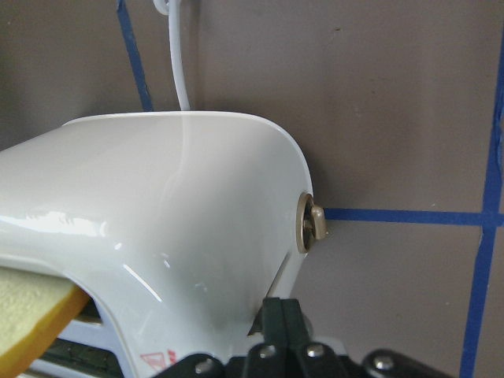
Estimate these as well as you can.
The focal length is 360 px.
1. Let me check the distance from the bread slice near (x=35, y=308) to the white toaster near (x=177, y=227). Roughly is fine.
7 centimetres
